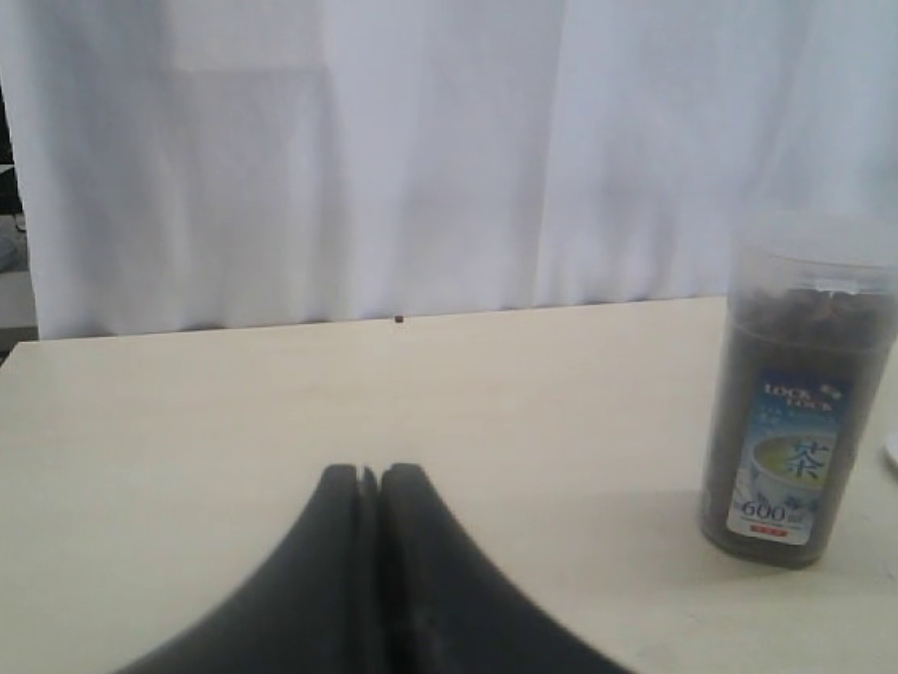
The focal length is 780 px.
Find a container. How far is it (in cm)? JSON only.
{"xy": [794, 401], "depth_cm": 36.3}
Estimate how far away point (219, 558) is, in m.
0.426
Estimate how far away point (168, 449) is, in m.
0.520
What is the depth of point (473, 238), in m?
0.670
